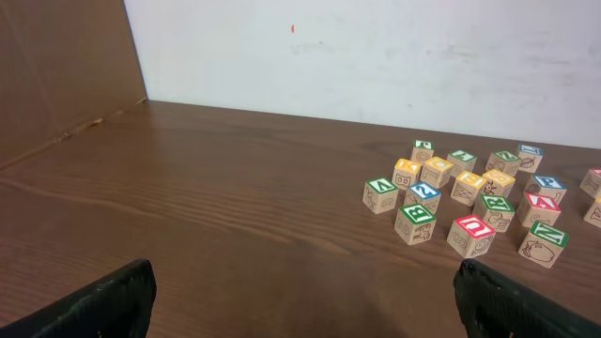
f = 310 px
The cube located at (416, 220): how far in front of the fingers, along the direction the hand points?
Approx. 7.6 inches.
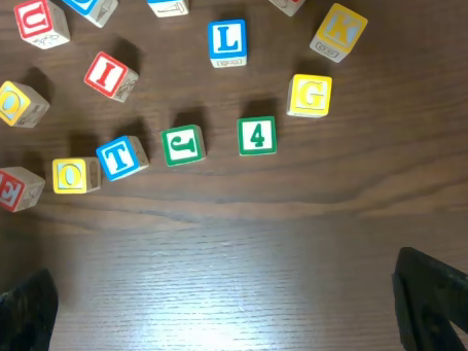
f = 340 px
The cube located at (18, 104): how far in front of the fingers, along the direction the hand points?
Approx. 8.3 inches.
